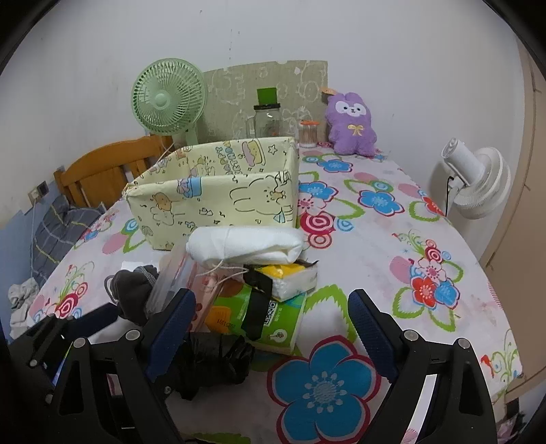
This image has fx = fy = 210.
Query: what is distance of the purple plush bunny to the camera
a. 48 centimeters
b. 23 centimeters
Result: a.
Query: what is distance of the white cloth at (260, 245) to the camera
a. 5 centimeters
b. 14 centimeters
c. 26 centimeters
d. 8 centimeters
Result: b.
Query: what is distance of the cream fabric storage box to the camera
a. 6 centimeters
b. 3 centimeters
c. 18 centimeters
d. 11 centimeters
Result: c.
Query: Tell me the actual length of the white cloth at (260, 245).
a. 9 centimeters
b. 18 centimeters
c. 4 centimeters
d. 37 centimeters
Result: a.
